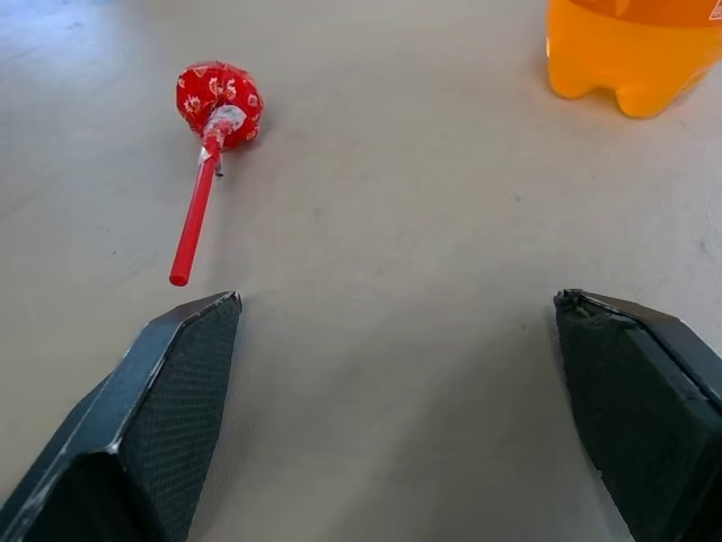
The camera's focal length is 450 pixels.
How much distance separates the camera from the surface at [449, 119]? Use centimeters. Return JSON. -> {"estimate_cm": 15.4}
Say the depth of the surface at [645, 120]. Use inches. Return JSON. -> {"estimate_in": 5.9}
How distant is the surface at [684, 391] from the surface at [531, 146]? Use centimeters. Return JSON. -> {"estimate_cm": 10.0}
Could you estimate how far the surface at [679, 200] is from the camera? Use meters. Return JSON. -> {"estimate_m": 0.123}
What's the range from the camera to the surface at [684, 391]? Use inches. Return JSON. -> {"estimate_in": 2.4}
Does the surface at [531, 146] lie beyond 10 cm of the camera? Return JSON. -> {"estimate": true}
